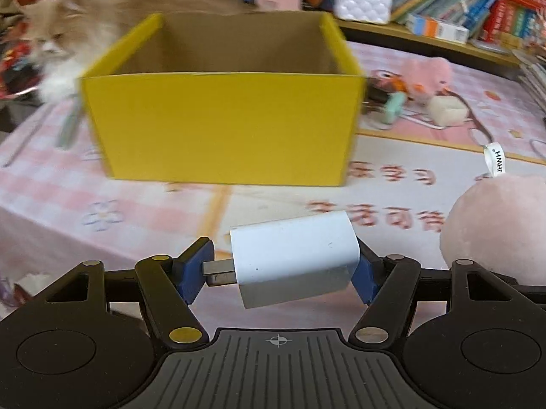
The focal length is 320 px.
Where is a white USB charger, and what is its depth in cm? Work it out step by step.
Position in the image: (293, 257)
Edge pixels: (203, 274), (360, 248)
Span in the image = √((360 - 203)² + (274 - 248)²) = 159 px
True span ≈ 6.0 cm
Distance from the camera = focal length · true span / span in the image = 320 · 6.0 / 159 = 12.1 cm
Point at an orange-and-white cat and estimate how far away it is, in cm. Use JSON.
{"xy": [78, 30], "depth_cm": 38.6}
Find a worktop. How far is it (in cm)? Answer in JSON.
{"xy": [406, 170], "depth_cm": 33.2}
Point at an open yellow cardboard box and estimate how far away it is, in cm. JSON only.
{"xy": [223, 123], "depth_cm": 25.5}
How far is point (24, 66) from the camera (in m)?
0.453
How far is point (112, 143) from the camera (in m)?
0.267
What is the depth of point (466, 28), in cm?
64.8
